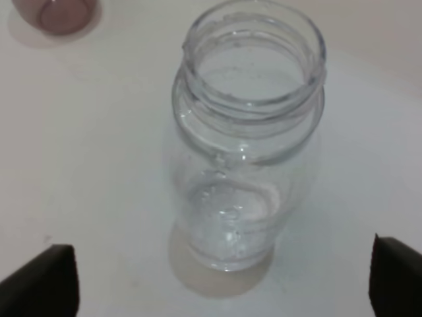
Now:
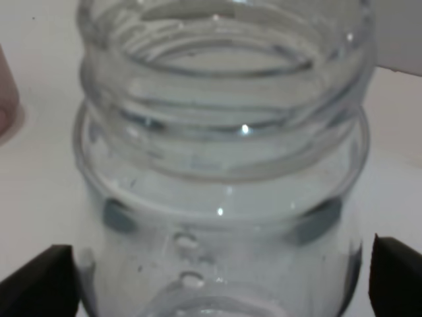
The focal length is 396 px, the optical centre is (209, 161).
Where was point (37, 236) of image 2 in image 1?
[111, 116]
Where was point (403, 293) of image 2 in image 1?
on the gripper
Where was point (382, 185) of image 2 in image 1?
[390, 106]
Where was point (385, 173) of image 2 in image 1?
[396, 96]
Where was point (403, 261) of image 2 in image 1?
on the gripper
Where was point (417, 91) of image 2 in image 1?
out of view
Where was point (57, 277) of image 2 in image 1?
on the gripper
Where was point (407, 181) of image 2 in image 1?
[413, 105]
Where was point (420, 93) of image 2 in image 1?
out of view
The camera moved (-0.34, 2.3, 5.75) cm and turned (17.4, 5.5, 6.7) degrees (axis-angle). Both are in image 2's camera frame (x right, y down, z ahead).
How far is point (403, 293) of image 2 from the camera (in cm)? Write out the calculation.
Match in image 1: it moves with the camera, so can't triangulate
Depth by eye ≈ 9.8 cm
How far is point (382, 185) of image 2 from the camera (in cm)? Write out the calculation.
Match in image 1: (390, 106)
Lens distortion: small
With the camera's turn undone = (390, 106) rotated by (-17.4, -5.5, -6.7) degrees = (345, 209)
Disparity in x = 345 − 382 = -37 px
Pixels from centre = 345 − 209 = 136 px
Depth = (focal length × move right − pixels from centre × move ahead) ÷ disparity = (396 × (-0.34) − 136 × 5.75) ÷ (-37) = (-134.64 − 782) ÷ (-37) = -916.64 ÷ (-37) = 24.8 cm
